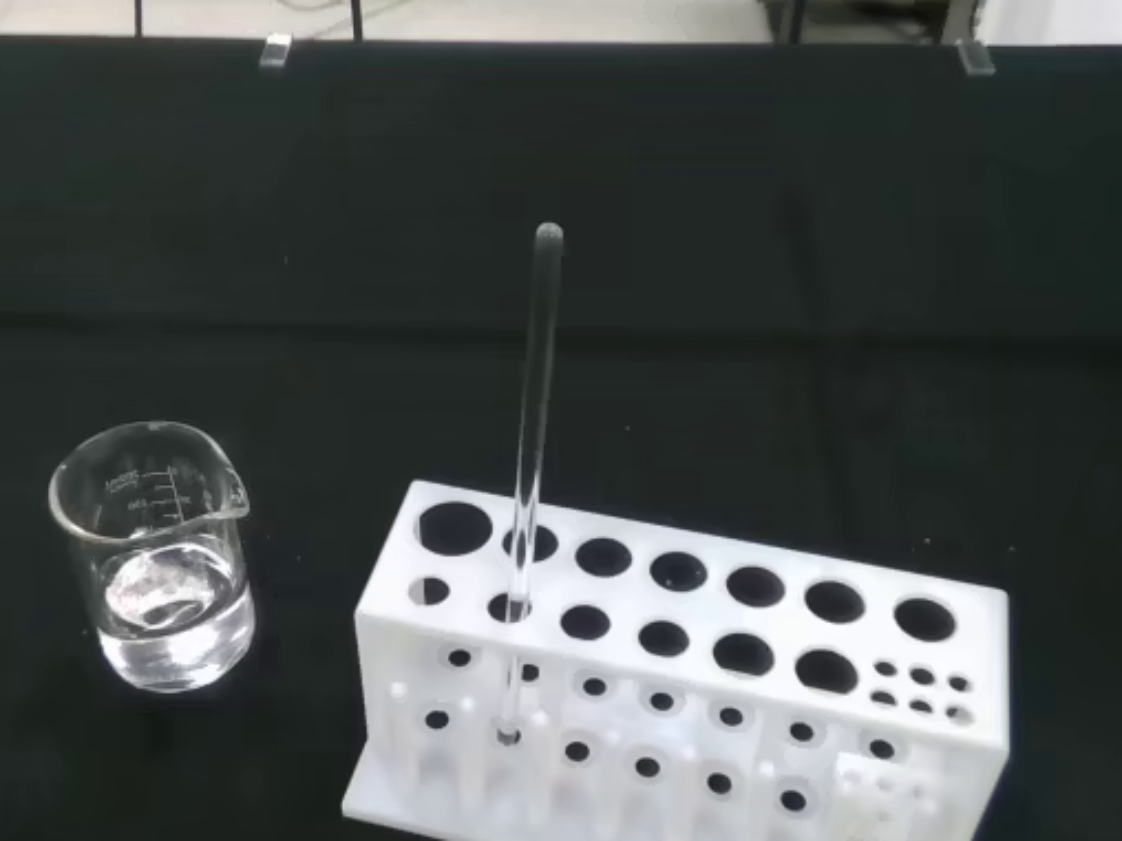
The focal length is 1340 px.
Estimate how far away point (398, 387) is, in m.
0.706
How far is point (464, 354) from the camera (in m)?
0.725
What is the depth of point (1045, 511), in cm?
64.1
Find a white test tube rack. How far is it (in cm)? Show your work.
Location: (670, 720)
Opposite edges: (356, 631), (997, 781)
Apparent span = sqrt((997 - 356)^2 + (781 - 631)^2) = 658 px
Physical span: about 22.7 cm
Distance = focal length * physical span / apparent span = 1340 * 22.7 / 658 = 46.2 cm
